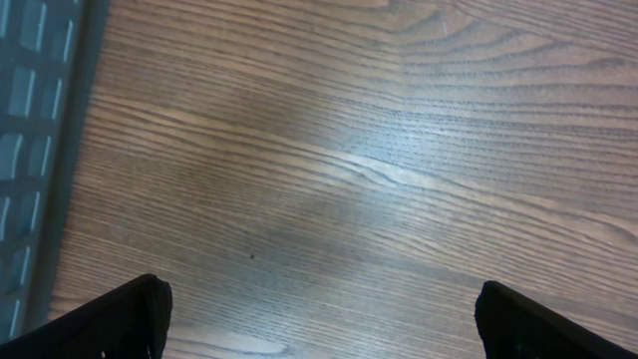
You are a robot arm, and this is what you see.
### 10 cm: is the spot at pixel (471, 18) farther than that from the camera? Yes or no?
yes

### I need the actual distance from the spot at pixel (471, 18) to the spot at pixel (618, 178), not the on-screen one. (in cm)
17.2 cm

### If you measured straight from the spot at pixel (286, 38) to the spot at pixel (302, 61) with a ruler, what would you get? (in cm)
2.1 cm

